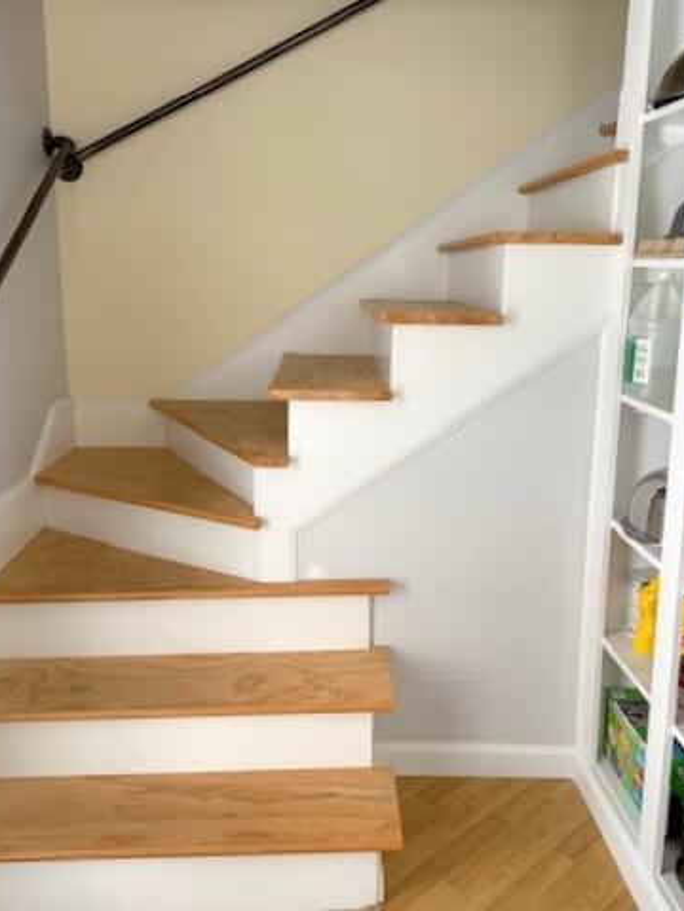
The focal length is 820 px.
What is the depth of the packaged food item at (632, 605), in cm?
217.0
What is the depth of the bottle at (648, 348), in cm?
193.5
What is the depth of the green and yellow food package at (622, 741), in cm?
206.4
